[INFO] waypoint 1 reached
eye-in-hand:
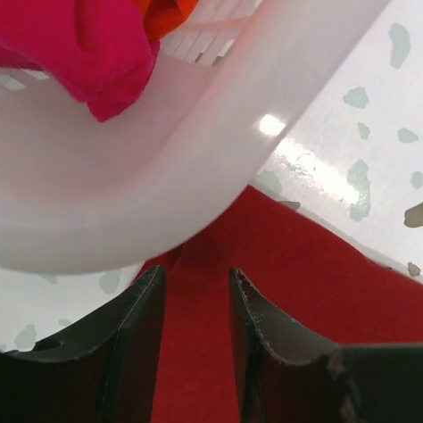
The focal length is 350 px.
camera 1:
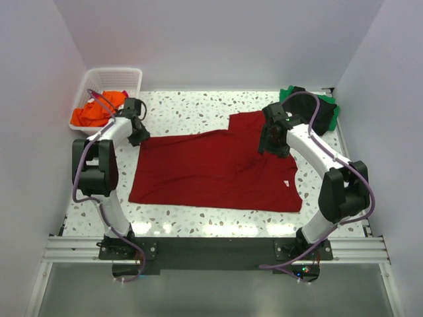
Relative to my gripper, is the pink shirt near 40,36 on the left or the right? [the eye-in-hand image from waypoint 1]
Left

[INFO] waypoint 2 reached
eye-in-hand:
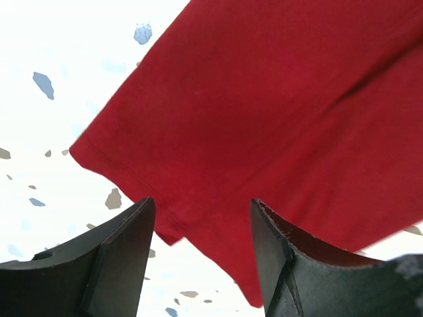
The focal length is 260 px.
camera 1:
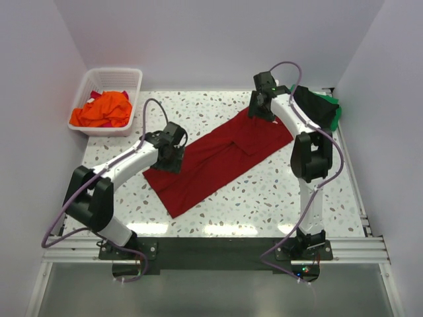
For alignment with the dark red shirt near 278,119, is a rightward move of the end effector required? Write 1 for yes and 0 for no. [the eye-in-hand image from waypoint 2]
1

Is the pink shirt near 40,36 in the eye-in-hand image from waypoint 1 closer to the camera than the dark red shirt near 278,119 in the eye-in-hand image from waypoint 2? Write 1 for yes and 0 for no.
1

